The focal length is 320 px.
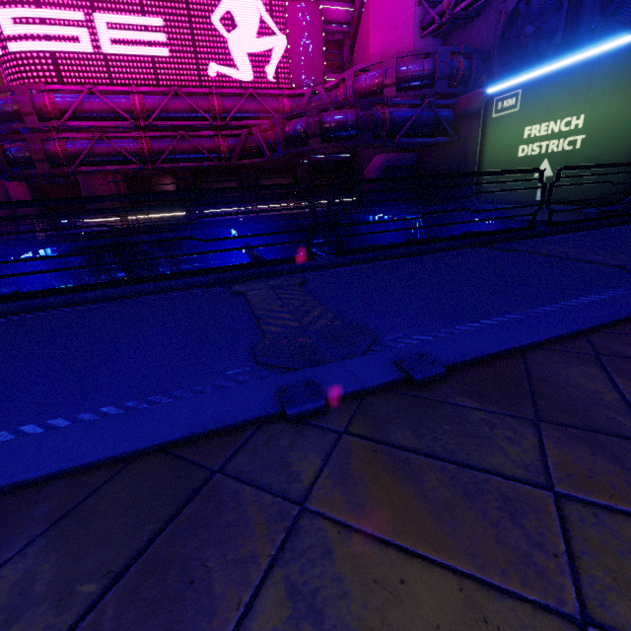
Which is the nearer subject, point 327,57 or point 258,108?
point 258,108

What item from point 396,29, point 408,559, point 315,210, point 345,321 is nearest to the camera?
point 408,559

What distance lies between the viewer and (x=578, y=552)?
1.03 metres

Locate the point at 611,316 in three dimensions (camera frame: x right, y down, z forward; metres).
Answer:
(2.43, 0.01, 2.59)

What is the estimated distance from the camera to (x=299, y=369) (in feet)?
7.86

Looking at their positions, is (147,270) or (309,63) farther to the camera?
(309,63)

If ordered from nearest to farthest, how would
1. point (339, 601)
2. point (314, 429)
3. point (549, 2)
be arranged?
point (339, 601)
point (314, 429)
point (549, 2)

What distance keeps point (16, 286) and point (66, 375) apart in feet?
60.5

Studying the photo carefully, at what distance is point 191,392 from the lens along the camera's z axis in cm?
223

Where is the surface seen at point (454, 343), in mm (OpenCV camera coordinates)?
(1030, 209, 2346)

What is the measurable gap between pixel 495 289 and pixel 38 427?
451cm

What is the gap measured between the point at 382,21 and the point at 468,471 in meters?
30.9

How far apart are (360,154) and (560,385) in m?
29.9

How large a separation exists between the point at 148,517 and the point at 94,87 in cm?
2734

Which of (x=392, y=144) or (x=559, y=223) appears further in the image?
(x=392, y=144)

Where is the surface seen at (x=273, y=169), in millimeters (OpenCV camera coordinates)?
(-3694, -12907, 27812)

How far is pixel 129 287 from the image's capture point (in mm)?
4688

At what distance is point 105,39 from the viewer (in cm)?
2031

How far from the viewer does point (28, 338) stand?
3414 millimetres

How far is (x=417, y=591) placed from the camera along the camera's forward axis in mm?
964

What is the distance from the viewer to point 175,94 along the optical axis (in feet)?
72.1

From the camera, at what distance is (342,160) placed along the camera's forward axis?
29328 millimetres

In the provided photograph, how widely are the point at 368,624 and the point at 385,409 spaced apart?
96cm
